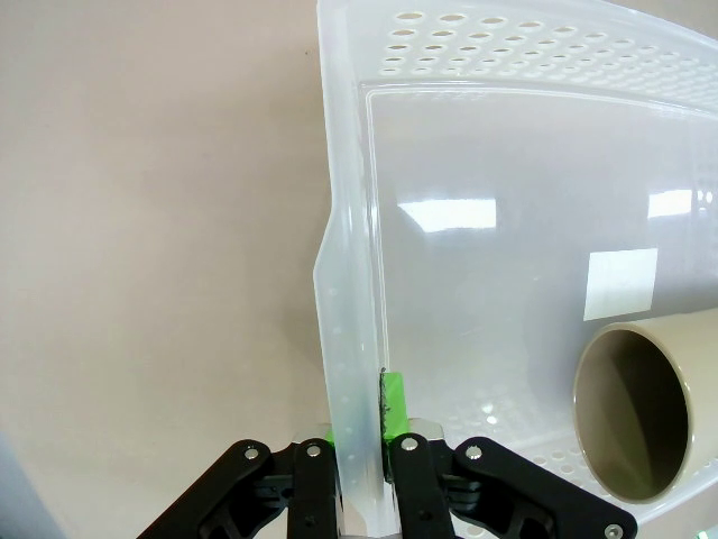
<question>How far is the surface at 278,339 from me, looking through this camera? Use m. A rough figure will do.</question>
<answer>The camera is 0.21 m from the surface at 278,339.</answer>
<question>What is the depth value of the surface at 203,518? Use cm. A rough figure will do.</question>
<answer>Roughly 7 cm.</answer>
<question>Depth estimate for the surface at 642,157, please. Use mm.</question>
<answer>Somewhere near 169 mm.</answer>
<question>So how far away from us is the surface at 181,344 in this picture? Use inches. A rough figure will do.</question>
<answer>Estimated at 8 in.</answer>
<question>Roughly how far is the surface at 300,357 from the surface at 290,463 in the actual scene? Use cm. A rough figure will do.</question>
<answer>Best guess: 11 cm.</answer>
